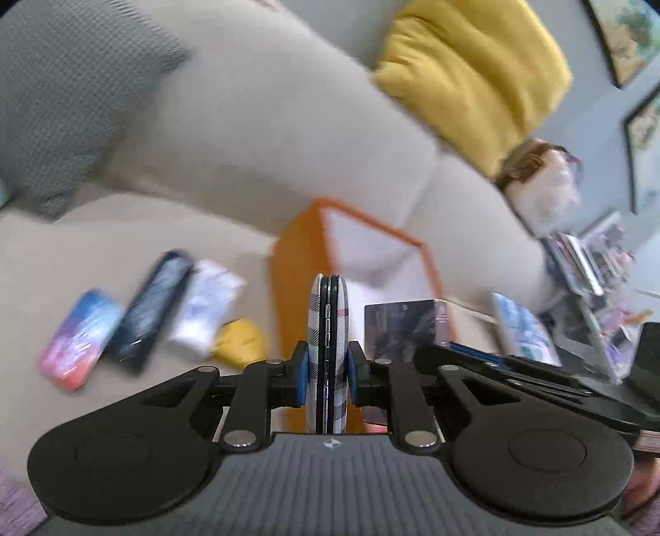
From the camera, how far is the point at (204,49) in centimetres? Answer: 28.3 centimetres
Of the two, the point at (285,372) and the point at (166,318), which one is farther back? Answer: the point at (166,318)
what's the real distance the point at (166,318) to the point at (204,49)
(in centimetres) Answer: 33.0 centimetres
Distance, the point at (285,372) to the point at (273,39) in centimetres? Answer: 42.0 centimetres
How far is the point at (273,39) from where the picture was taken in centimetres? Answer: 31.7 centimetres
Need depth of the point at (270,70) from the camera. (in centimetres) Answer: 33.5 centimetres
